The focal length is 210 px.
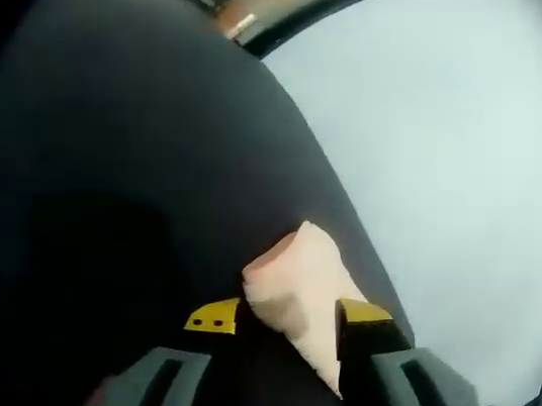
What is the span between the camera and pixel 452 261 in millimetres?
488

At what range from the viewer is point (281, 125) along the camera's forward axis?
1.159ft

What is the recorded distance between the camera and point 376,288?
371mm

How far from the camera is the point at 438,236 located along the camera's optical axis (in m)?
0.501

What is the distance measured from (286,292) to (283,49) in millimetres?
701

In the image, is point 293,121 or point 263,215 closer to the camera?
point 263,215

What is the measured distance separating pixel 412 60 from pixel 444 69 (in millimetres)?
107

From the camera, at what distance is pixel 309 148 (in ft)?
1.462

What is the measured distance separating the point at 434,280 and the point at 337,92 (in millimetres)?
684

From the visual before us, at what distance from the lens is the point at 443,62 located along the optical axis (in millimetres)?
366

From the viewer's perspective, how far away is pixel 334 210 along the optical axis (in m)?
0.371

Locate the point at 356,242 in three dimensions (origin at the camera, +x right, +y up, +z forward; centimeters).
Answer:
(16.7, -7.9, 39.3)

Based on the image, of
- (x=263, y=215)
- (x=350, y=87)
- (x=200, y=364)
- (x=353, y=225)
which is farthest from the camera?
(x=350, y=87)

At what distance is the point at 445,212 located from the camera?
1.568 ft

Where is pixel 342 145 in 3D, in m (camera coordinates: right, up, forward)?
(0.201, 0.165, 0.572)

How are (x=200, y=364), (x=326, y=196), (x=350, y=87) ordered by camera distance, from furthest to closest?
1. (x=350, y=87)
2. (x=326, y=196)
3. (x=200, y=364)

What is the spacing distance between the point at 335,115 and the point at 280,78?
214 millimetres

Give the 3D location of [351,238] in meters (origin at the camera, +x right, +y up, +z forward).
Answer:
(0.149, -0.067, 0.376)

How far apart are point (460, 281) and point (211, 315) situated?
809 mm

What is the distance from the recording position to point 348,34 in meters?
0.467

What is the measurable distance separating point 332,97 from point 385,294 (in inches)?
21.66

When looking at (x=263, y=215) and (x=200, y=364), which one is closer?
(x=200, y=364)

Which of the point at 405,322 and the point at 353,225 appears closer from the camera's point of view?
the point at 353,225
